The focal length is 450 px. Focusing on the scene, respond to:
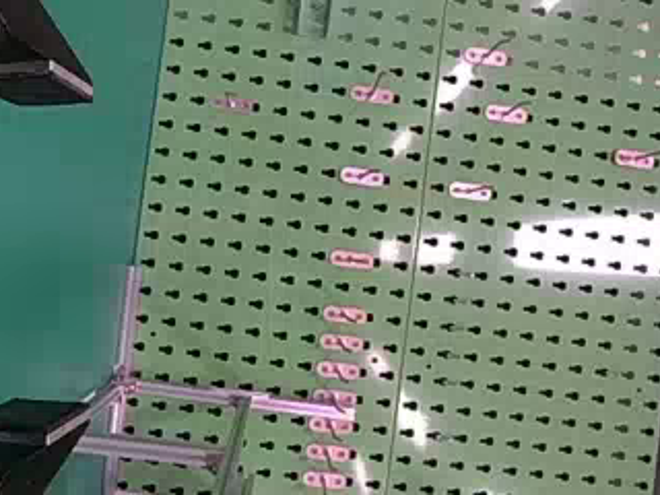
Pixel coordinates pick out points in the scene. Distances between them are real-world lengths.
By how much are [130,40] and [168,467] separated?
71.2cm

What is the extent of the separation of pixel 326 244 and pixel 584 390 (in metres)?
0.548

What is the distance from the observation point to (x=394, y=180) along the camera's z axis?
32.09 inches

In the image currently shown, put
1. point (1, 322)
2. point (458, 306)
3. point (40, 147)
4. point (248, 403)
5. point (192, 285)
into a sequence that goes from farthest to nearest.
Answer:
point (458, 306), point (192, 285), point (248, 403), point (40, 147), point (1, 322)

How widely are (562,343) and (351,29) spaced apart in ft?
2.265

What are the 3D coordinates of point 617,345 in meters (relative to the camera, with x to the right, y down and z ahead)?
(0.530, 0.182, 0.856)

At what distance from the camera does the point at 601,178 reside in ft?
2.806

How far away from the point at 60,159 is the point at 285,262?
40.3 cm

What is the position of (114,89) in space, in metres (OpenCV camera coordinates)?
(-0.303, -0.222, 0.603)

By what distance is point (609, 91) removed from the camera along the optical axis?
861 mm

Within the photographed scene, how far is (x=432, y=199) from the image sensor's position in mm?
822

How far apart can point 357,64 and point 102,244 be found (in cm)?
53.5

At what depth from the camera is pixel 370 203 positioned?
810 mm

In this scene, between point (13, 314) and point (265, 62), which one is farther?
point (265, 62)

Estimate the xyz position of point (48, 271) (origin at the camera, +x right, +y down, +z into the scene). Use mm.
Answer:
(-324, 27, 487)

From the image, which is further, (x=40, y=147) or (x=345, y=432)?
(x=345, y=432)

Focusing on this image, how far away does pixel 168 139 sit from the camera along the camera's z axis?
77.5cm

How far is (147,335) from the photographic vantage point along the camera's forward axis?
30.17 inches

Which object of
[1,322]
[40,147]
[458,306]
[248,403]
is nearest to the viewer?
[1,322]

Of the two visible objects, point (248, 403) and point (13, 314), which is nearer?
point (13, 314)

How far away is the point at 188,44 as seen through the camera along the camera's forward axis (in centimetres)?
77.9

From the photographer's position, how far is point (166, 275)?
77.0cm

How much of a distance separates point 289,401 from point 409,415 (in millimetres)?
220
